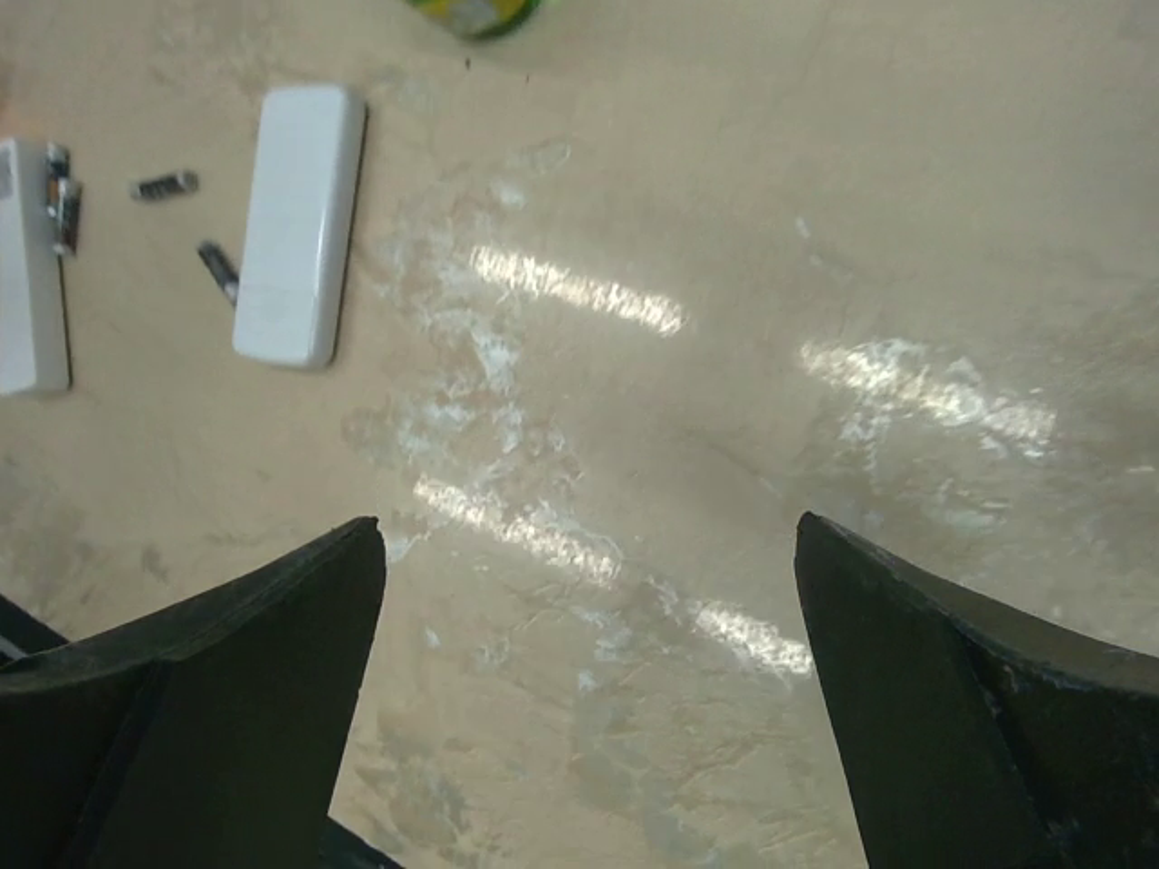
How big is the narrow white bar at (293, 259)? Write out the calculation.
True size ≈ 13.3 cm
Edge pixels: (280, 365), (317, 85)
Size in the image = √((317 - 280)² + (365 - 85)²) = 282 px
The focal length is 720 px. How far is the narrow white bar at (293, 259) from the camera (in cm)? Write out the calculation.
Depth = focal length × true size / size in the image = 720 × 13.3 / 282 = 34.0 cm
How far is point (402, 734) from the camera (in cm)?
33.1
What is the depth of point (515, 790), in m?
0.309
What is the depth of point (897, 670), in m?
0.098
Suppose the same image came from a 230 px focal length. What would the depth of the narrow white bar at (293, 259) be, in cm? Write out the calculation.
Depth = focal length × true size / size in the image = 230 × 13.3 / 282 = 10.8 cm
